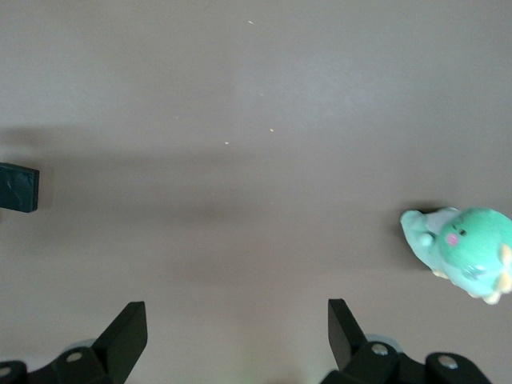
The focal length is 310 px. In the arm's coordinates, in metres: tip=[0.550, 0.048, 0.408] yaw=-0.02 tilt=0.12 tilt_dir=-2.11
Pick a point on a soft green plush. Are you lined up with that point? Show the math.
Soft green plush: at (465, 246)
Spot straight below the gripper: (263, 176)
Error right in the picture ≈ 0.278 m
Error up in the picture ≈ -0.069 m
Picture right, in the arm's axes = (cos(yaw), sin(yaw)) = (cos(-0.02), sin(-0.02)) = (1.000, -0.020)
Picture up, in the arm's axes = (-sin(yaw), cos(yaw)) = (0.020, 1.000)
Move = error right × picture right + error up × picture up = 0.278 × (1.000, -0.020) + (-0.069) × (0.020, 1.000) = (0.277, -0.075) m
Goal = tip + move = (0.550, 0.048) + (0.277, -0.075) = (0.827, -0.027) m
Distance to move = √(0.277² + (-0.075)²) = 0.287 m
Lined up (within 0.02 m)? 0.287 ≥ 0.02, so no
